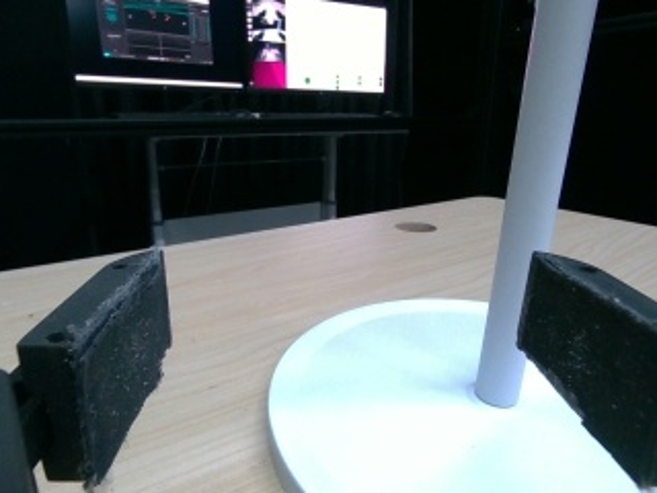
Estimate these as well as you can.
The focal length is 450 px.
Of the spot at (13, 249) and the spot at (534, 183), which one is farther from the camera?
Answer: the spot at (13, 249)
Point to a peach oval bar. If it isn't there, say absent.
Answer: absent
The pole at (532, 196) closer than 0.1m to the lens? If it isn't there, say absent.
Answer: no
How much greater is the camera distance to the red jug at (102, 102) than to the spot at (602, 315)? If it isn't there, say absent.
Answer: absent
